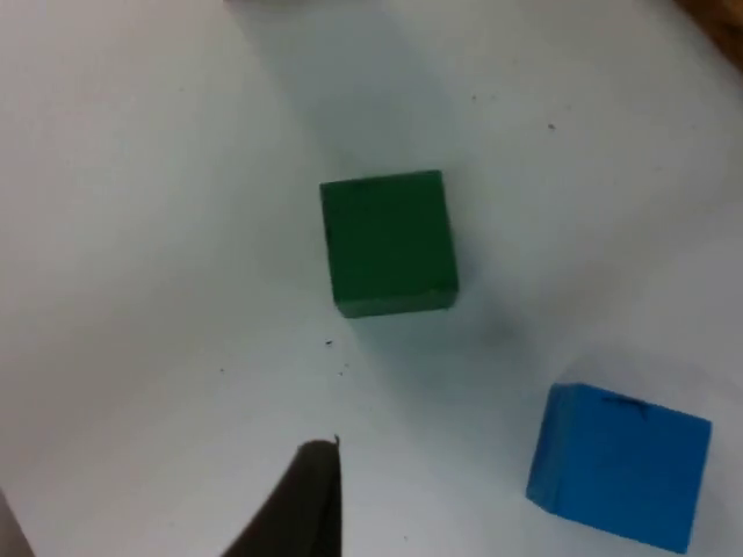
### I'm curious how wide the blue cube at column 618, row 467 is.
Around 0.064m.

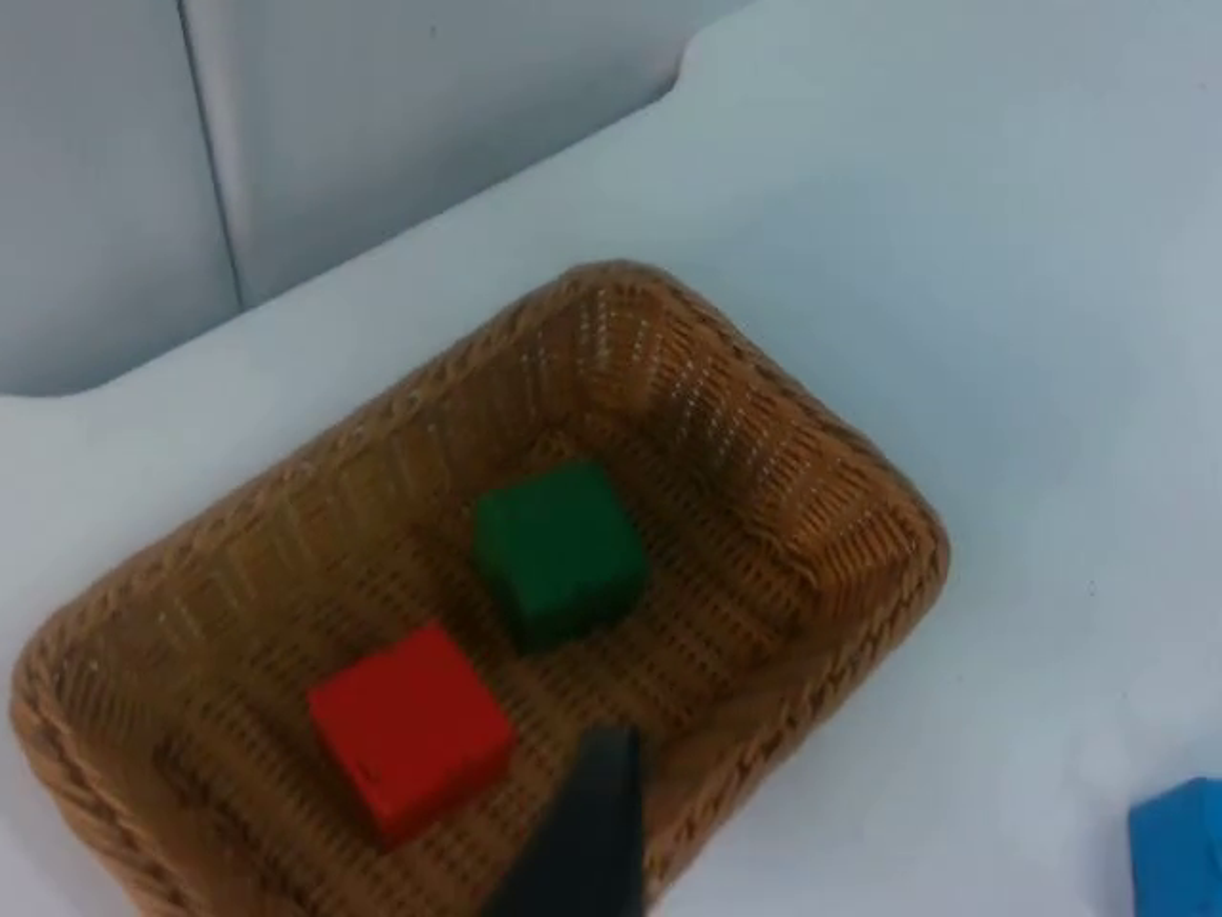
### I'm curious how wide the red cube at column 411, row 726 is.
Around 0.051m.

